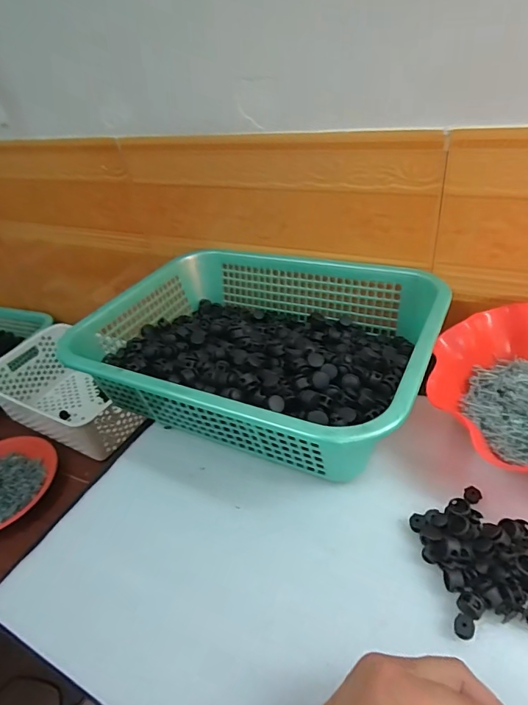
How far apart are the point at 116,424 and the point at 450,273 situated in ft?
1.922

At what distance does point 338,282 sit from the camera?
0.581 meters

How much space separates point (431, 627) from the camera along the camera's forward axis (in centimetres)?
31.2

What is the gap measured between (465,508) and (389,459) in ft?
0.279

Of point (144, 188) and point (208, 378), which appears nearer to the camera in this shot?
point (208, 378)

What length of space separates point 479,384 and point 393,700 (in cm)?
33.0

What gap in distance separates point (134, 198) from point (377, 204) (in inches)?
14.84

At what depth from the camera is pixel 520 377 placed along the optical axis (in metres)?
0.448

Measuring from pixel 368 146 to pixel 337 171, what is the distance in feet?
0.146

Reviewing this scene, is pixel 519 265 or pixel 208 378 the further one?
pixel 519 265

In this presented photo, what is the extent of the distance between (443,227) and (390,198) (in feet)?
0.227

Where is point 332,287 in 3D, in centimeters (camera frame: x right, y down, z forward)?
(9.4, -8.9, 59.2)

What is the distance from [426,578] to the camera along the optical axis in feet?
1.107

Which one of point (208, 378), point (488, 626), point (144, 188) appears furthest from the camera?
point (144, 188)

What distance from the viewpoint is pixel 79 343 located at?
1.623 ft

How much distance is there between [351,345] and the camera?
1.655 ft

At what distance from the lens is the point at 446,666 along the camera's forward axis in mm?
250

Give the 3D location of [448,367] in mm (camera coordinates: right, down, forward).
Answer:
(196, 16, 458)

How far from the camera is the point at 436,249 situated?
1.689 feet

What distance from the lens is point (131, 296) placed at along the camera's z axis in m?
0.588

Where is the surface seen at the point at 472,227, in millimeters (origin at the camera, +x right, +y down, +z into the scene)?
(235, -140, 486)

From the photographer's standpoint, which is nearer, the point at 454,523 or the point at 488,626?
the point at 488,626

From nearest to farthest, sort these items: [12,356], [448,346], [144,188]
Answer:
[448,346] < [144,188] < [12,356]
